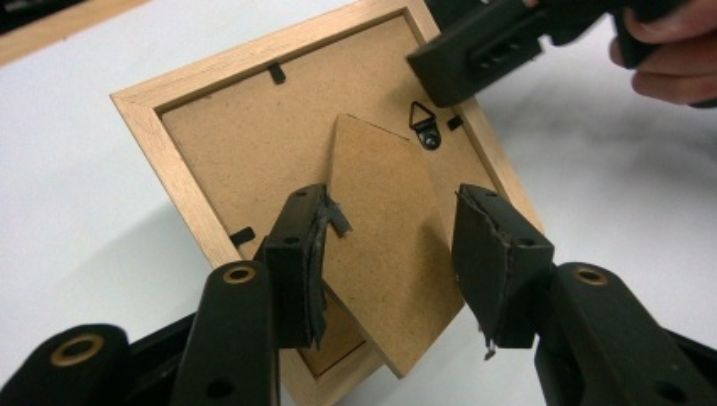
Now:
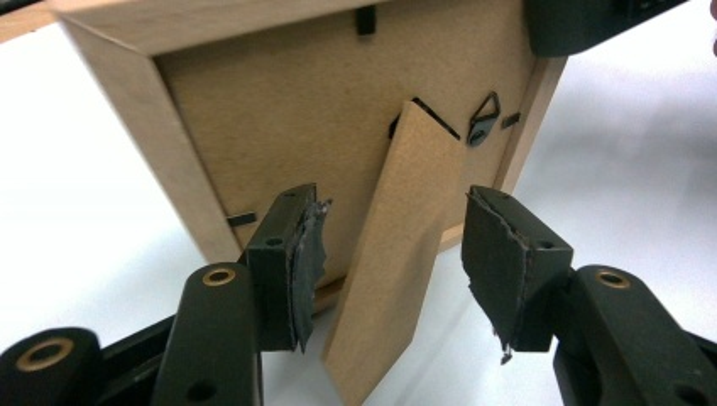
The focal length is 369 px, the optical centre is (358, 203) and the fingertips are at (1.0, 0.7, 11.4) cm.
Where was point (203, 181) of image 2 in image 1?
[203, 200]
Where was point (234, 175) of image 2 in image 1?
[225, 194]
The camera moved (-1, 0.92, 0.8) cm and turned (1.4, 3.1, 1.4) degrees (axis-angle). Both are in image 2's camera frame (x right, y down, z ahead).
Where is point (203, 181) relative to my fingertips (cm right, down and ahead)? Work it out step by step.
In image 1: (203, 200)
Lens distortion: small
Corrected for the turn = (203, 200) rotated by (-1.4, -3.1, -1.4) degrees = (179, 213)
Disparity in y = 213 − 181 = 32 px
Pixels from centre = 213 − 203 = 10 px
Depth = (focal length × move down − pixels from centre × move ahead) / disparity = (369 × 0.92 − 10 × 0.8) / 32 = (339.48 − 8) / 32 = 331.48 / 32 = 10.4 cm
Right of the camera = (x − centre x) × depth / focal length = (203 − 358) × 10.4 / 369 = -4.4 cm
Down from the camera = (y − centre y) × depth / focal length = (181 − 203) × 10.4 / 369 = -0.6 cm
From the fingertips = (right, down, depth) − fingertips = (-4.4, -0.6, 10.4) − (1.0, 0.7, 11.4) = (-5.4, -1.3, -1.0) cm
Between the fingers? no
